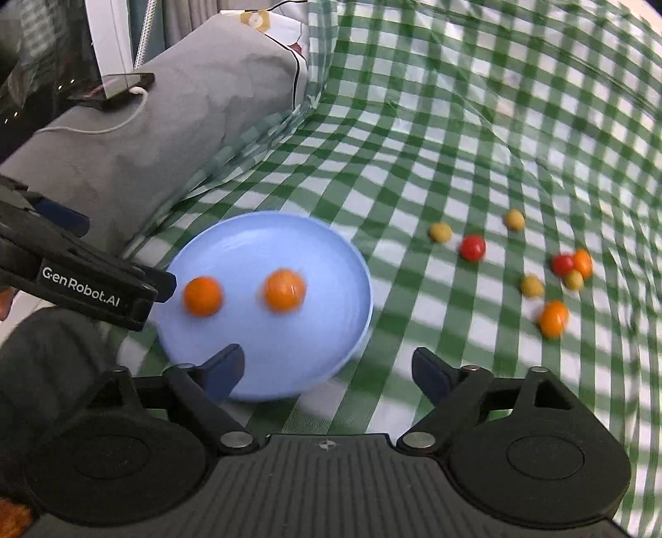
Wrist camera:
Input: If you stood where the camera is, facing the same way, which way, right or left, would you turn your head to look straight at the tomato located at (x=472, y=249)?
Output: right
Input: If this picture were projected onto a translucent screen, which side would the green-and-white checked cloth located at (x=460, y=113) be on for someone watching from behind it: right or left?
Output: left
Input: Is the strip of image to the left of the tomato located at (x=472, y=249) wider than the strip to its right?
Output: yes
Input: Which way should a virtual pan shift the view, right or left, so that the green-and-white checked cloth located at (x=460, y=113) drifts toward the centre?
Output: right
